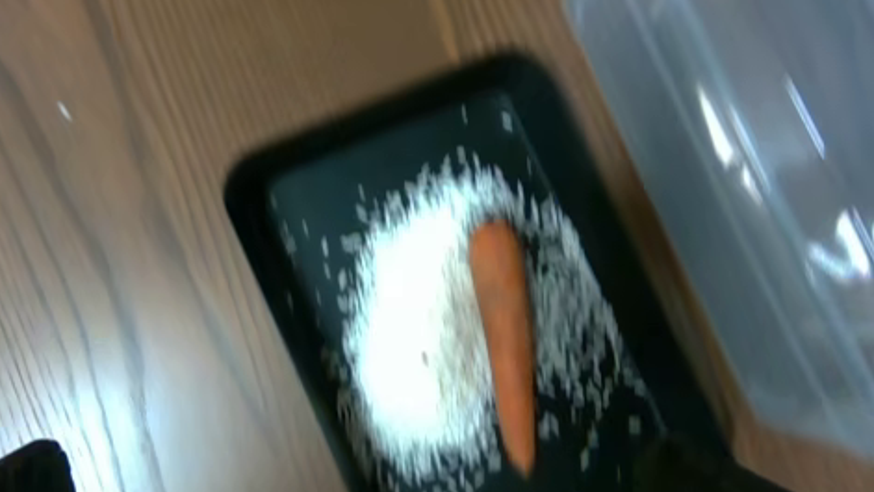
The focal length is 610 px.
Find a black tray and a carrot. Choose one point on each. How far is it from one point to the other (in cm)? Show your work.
Black tray: pixel (299, 182), depth ≈ 34.8 cm
Carrot: pixel (498, 255), depth ≈ 32.4 cm
Offset in the image plane ≈ 11.6 cm
Depth offset = 34.8 - 32.4 = 2.4 cm
Total distance = sqrt(offset in the image plane^2 + depth offset^2) = sqrt(11.6^2 + 2.4^2) = 11.8 cm
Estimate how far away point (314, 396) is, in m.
0.329
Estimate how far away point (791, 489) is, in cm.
34.7
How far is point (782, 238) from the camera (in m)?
0.265
